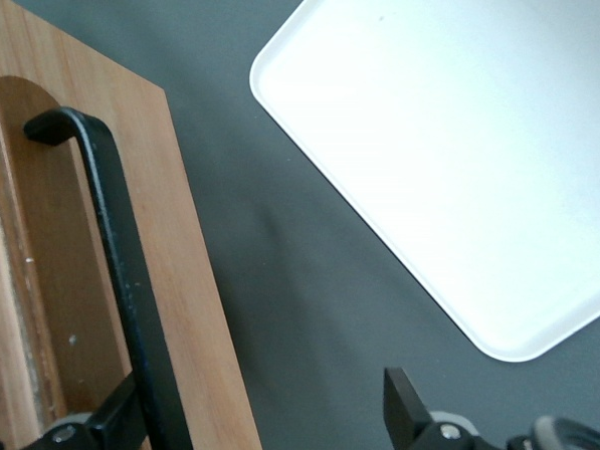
For the TCP to aim directly at the black handle near (x=116, y=251), the required in-plane correction is 49 mm left and 53 mm up.
